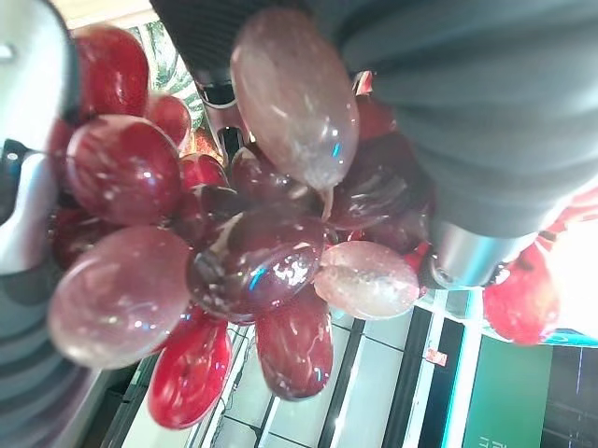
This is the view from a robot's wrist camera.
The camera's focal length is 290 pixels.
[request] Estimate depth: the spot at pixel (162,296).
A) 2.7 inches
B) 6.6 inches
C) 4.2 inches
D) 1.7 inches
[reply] A) 2.7 inches
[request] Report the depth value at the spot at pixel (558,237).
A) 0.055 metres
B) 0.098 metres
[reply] B) 0.098 metres
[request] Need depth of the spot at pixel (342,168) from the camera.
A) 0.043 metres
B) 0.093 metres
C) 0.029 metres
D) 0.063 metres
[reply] D) 0.063 metres
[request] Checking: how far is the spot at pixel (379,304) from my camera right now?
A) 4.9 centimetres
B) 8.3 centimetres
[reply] B) 8.3 centimetres
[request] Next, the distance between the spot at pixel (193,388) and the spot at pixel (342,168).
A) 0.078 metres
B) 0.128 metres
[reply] A) 0.078 metres
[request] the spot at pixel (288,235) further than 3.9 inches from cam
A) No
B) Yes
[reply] A) No
